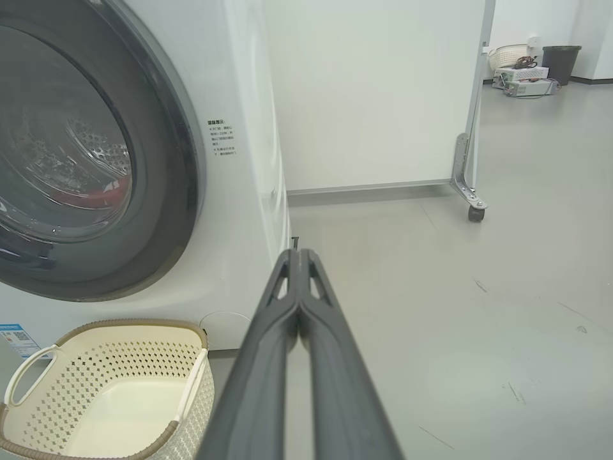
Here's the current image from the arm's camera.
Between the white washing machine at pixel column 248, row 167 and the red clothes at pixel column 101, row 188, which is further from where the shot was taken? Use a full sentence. In terms of distance to the camera, between the red clothes at pixel column 101, row 188 and the white washing machine at pixel column 248, row 167 the larger belongs to the red clothes.
